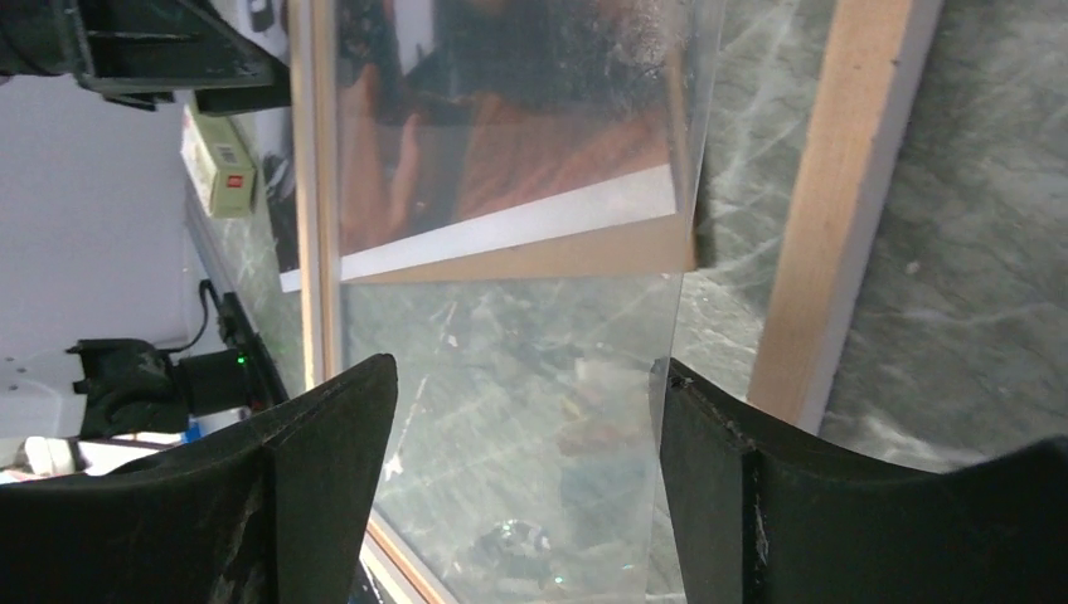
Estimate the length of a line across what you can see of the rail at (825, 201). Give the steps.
True size ≈ 2.3 cm
Edge pixels: (794, 192), (879, 217)
Size in the image = √((879 − 794)² + (217 − 192)²) = 89 px
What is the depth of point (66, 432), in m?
0.457
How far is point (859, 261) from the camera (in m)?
0.140
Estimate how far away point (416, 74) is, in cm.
27.8
